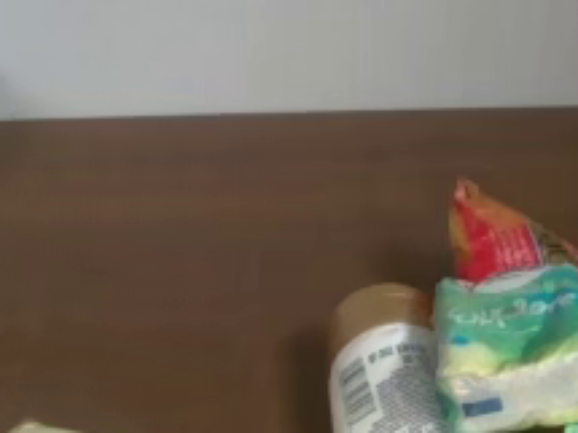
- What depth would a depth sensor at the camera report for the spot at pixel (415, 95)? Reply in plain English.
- 0.624 meters, roughly.
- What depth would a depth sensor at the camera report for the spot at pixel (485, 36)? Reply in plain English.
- 0.603 meters, roughly.
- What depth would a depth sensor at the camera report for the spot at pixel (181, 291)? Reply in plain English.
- 0.434 meters, roughly.
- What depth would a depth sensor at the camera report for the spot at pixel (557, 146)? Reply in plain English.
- 0.581 meters, roughly.
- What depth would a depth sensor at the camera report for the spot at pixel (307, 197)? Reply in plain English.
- 0.520 meters, roughly.
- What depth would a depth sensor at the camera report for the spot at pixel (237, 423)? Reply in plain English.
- 0.354 meters, roughly.
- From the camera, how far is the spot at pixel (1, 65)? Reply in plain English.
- Roughly 0.598 meters from the viewpoint.
